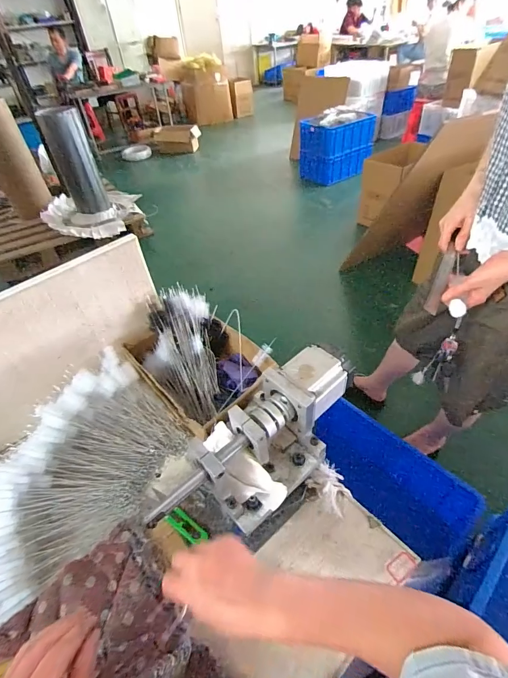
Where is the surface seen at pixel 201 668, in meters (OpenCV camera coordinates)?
(-0.063, 0.394, 0.413)

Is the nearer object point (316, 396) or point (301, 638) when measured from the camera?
point (301, 638)

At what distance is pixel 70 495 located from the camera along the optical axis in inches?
21.58

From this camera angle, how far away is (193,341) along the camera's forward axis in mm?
686

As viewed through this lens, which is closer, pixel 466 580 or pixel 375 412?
pixel 466 580

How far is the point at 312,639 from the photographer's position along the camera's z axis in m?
0.302

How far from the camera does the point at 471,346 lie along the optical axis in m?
0.753

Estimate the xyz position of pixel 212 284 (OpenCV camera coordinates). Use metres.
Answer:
(-0.275, -0.362, 2.302)

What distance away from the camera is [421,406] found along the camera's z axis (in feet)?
4.442

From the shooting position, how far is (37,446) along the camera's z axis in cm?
58.2

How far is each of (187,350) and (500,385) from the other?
704 mm

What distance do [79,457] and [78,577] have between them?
0.670ft

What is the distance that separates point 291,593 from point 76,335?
54.6cm

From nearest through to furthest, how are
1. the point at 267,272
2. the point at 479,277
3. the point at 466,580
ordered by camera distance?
the point at 479,277
the point at 466,580
the point at 267,272

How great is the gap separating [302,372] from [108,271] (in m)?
0.407

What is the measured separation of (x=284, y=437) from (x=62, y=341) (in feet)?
1.428

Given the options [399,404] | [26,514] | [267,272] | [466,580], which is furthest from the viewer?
[267,272]

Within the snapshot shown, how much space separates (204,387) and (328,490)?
0.924ft

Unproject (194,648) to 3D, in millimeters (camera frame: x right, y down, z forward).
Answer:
(-74, 379, 424)

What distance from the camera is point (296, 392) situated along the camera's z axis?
1.557 ft

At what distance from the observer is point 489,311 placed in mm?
689

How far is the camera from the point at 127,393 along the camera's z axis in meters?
0.663

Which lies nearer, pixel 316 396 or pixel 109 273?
pixel 316 396
